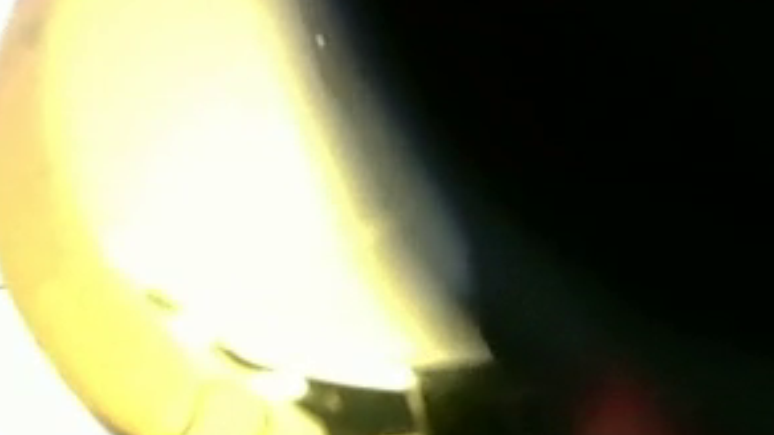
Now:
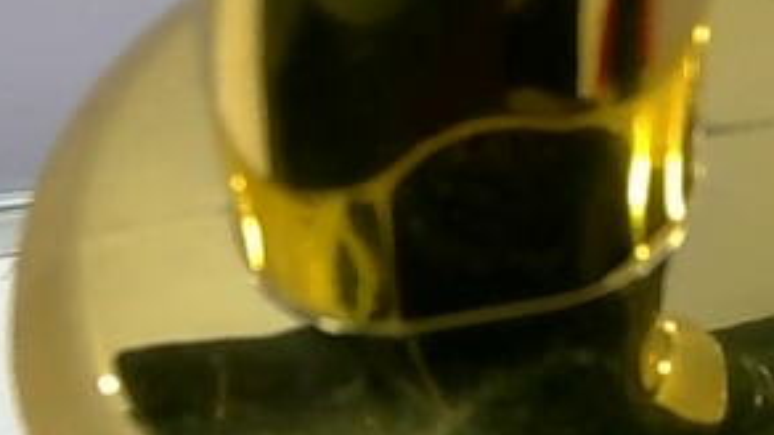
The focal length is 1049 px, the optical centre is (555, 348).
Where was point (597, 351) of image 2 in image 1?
moved
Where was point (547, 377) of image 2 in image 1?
moved
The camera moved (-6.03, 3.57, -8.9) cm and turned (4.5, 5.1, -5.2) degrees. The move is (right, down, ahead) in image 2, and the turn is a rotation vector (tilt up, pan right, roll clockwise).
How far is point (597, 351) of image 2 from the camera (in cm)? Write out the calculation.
Same point in image 1: it moved, so can't triangulate
Depth ≈ 6.8 cm
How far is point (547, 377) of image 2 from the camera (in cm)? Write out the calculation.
Same point in image 1: it moved, so can't triangulate
Depth ≈ 6.6 cm
